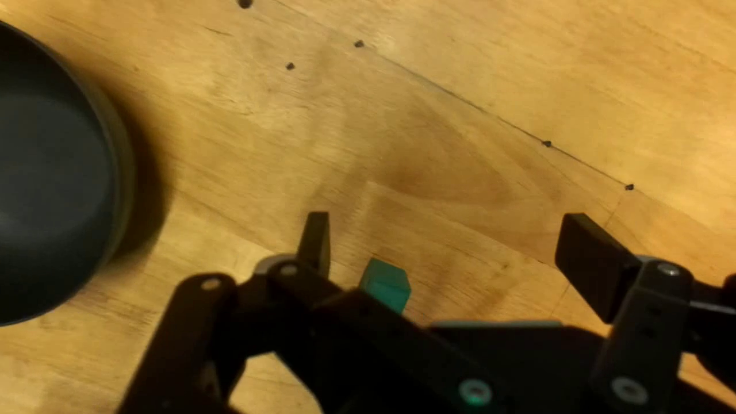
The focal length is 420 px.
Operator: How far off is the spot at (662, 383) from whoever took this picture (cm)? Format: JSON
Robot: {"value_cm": 6.9}
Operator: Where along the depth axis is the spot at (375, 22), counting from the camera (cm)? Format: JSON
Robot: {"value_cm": 27.7}
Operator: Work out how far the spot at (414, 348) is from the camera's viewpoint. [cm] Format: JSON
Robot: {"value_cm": 7.7}
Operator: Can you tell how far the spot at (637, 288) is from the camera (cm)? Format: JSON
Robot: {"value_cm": 10.0}
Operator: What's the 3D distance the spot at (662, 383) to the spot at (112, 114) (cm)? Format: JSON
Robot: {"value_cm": 28.6}
